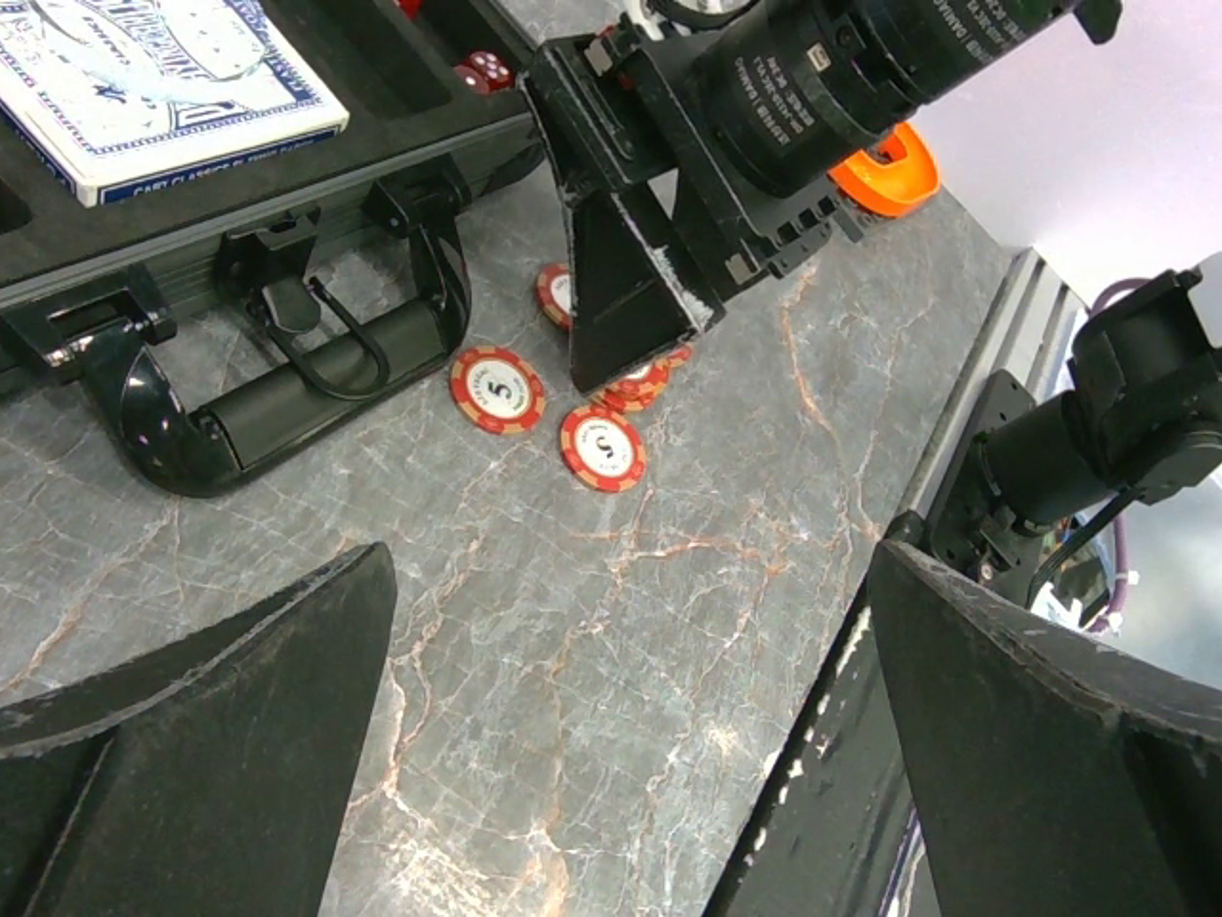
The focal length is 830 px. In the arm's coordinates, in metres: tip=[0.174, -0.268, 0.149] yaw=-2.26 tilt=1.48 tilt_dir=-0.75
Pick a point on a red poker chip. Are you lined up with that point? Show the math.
Red poker chip: pixel (495, 386)
Going straight down, the gripper lands at: (404, 745)
Gap right in the image ≈ 0.014 m
Gap up in the image ≈ 0.139 m
Image right, in the arm's axes = (cos(yaw), sin(yaw)) = (cos(-2.26), sin(-2.26)) = (-0.636, -0.772)
Image up, in the arm's axes = (-sin(yaw), cos(yaw)) = (0.772, -0.636)
Move = gap right × image right + gap up × image up = 0.014 × (-0.636, -0.772) + 0.139 × (0.772, -0.636) = (0.098, -0.099) m
Goal = tip + move = (0.174, -0.268) + (0.098, -0.099) = (0.272, -0.367) m
Distance to move = √(0.098² + (-0.099)²) = 0.139 m
Lined up (within 0.02 m)? 0.139 ≥ 0.02, so no
